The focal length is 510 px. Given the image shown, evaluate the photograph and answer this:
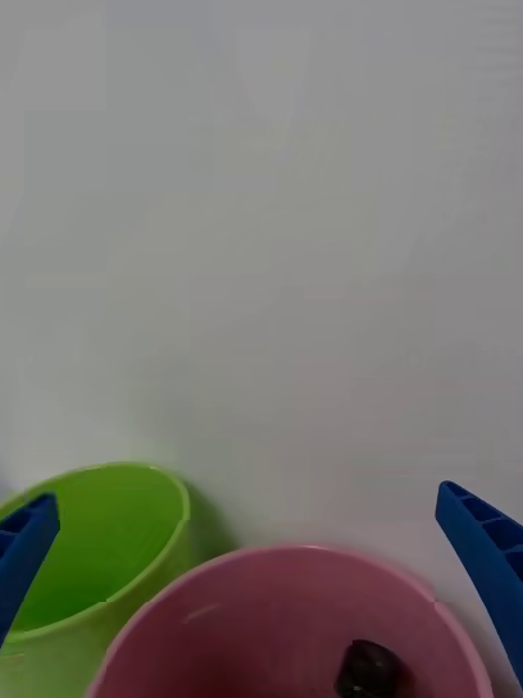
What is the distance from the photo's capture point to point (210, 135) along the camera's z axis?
237mm

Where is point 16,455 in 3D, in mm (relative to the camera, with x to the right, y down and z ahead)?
(-324, 140, 648)

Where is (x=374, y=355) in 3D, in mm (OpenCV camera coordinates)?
(49, 3, 219)

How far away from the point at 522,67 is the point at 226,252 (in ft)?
0.483

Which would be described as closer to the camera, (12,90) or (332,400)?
(332,400)

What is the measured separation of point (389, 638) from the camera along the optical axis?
25.6 cm

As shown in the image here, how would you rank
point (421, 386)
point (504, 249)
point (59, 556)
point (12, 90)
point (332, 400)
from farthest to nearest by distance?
point (59, 556)
point (12, 90)
point (332, 400)
point (421, 386)
point (504, 249)

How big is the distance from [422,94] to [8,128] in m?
0.318

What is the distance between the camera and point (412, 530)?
0.242m

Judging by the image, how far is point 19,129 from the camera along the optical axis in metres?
0.353

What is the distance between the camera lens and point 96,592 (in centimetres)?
42.2

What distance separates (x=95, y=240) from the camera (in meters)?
0.336

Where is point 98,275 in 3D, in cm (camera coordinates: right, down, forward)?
(-11.4, -5.1, 35.0)

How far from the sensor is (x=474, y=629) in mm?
240

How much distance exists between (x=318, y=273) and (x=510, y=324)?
0.266 ft

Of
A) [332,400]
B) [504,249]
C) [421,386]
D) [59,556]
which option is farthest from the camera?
[59,556]

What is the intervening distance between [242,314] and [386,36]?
13.9 cm

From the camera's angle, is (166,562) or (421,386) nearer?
(421,386)

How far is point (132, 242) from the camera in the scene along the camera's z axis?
1.011ft

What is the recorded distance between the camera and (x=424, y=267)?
0.190 m

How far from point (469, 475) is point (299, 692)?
18.1 centimetres

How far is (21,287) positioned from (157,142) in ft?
0.831

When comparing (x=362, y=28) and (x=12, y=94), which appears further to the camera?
(x=12, y=94)
